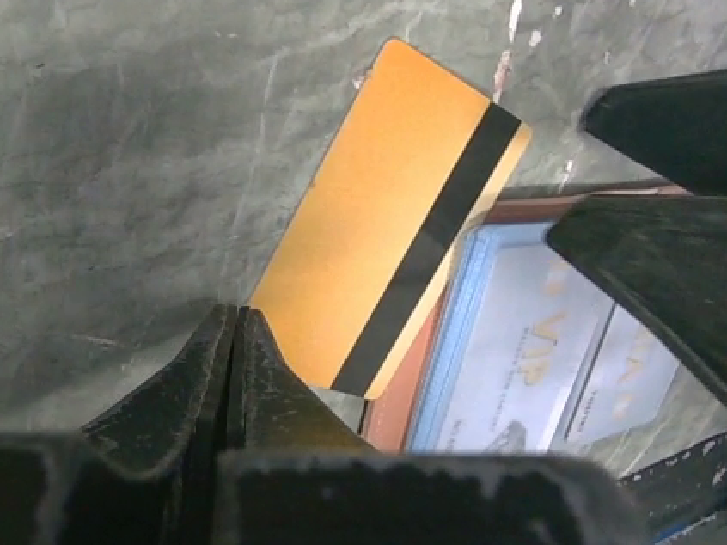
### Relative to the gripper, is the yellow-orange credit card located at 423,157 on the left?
nope

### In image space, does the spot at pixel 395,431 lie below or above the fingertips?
below

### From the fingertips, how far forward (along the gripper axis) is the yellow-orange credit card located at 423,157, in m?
0.040

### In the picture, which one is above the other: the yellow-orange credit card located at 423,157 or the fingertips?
the yellow-orange credit card located at 423,157

